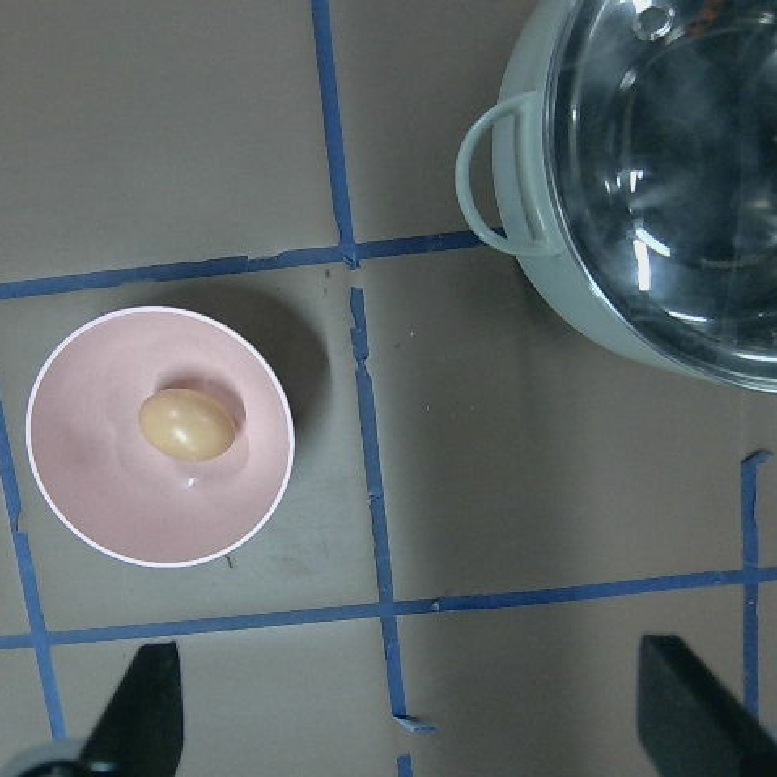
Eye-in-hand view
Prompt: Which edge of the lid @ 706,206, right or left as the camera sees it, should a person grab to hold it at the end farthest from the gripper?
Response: Right.

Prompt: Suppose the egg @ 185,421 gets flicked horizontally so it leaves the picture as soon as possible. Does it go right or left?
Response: Left.

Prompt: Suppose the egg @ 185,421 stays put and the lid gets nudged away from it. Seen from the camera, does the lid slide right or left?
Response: Right.

